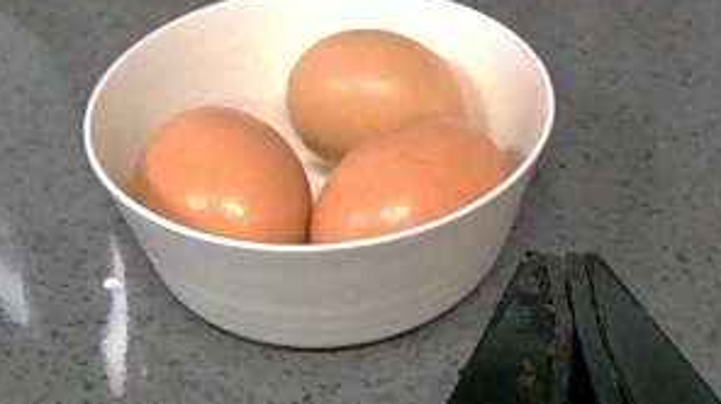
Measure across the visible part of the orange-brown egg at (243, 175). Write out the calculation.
Actual size ≈ 4.2 cm
Endpoints: (142, 153), (310, 190)
Size in pixels = √((310 - 142)² + (190 - 153)²) = 172 px
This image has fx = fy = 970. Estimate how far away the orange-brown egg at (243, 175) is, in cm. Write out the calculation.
Depth = focal length · actual size / size in pixels = 970 · 4.2 / 172 = 23.7 cm
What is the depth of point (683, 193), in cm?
29.3
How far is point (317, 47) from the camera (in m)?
0.277
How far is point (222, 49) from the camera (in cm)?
28.4
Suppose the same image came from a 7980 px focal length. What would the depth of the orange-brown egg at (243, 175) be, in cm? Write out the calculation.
Depth = focal length · actual size / size in pixels = 7980 · 4.2 / 172 = 194.9 cm
